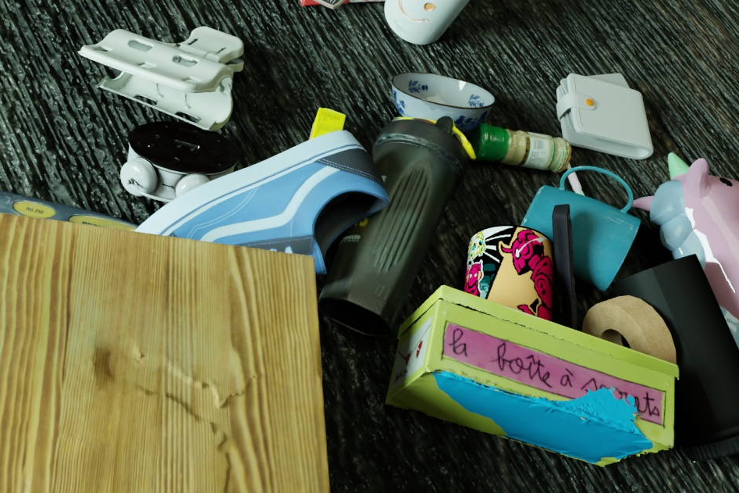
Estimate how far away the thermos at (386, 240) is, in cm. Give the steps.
Opposite edges: (443, 116), (351, 329)
Actual size across the line of sight: about 21.8 cm
Size in the image = sqrt((443 - 351)^2 + (329 - 116)^2) = 232 px
Focal length: about 720 px
Depth = focal length * actual size / size in the image = 720 * 21.8 / 232 = 67.7 cm
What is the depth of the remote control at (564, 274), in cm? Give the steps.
Opposite edges: (562, 204), (567, 326)
Actual size across the line of sight: about 11.7 cm
Size in the image = sqrt((567 - 562)^2 + (326 - 204)^2) = 122 px
Depth = focal length * actual size / size in the image = 720 * 11.7 / 122 = 69.0 cm
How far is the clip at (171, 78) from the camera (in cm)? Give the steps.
Opposite edges: (78, 50), (232, 109)
Actual size across the line of sight: about 15.9 cm
Size in the image = sqrt((232 - 78)^2 + (109 - 50)^2) = 165 px
Depth = focal length * actual size / size in the image = 720 * 15.9 / 165 = 69.4 cm
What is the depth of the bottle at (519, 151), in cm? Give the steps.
Opposite edges: (468, 138), (571, 154)
Actual size across the line of sight: about 11.6 cm
Size in the image = sqrt((571 - 468)^2 + (154 - 138)^2) = 104 px
Depth = focal length * actual size / size in the image = 720 * 11.6 / 104 = 80.3 cm
